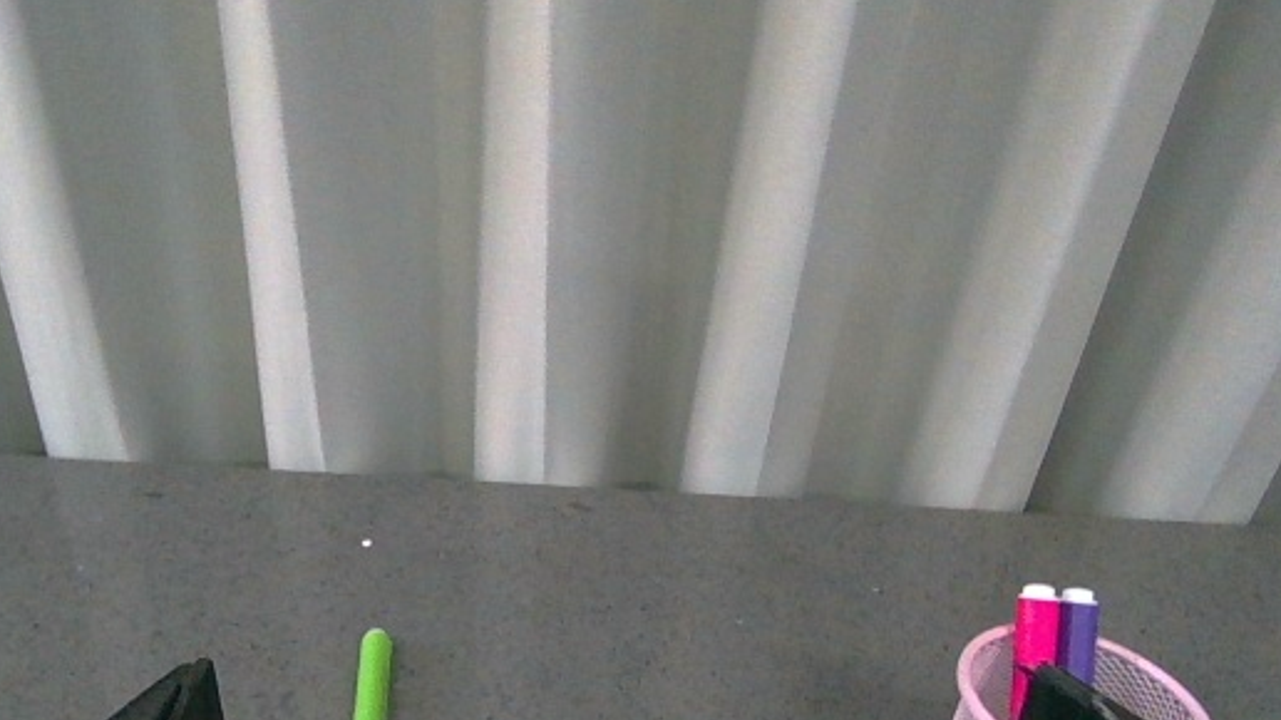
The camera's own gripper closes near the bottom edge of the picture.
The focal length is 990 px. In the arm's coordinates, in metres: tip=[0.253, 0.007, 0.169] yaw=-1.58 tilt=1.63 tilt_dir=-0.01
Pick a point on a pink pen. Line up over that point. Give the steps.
Pink pen: pixel (1038, 599)
Going straight down, the gripper lands: below the picture
Error right in the picture: about 0.194 m
Error up in the picture: about 0.235 m
Picture right, in the arm's axes = (cos(yaw), sin(yaw)) = (cos(-1.58), sin(-1.58)) = (-0.009, -1.000)
Picture up, in the arm's axes = (-sin(yaw), cos(yaw)) = (1.000, -0.009)
Move = error right * picture right + error up * picture up = 0.194 * (-0.009, -1.000) + 0.235 * (1.000, -0.009) = (0.233, -0.196) m
New position = tip + move = (0.253, 0.007) + (0.233, -0.196) = (0.486, -0.189) m
Distance to move = sqrt(0.233^2 + (-0.196)^2) = 0.304 m
Already lined up (within 0.02 m)? 0.304 >= 0.02, so no
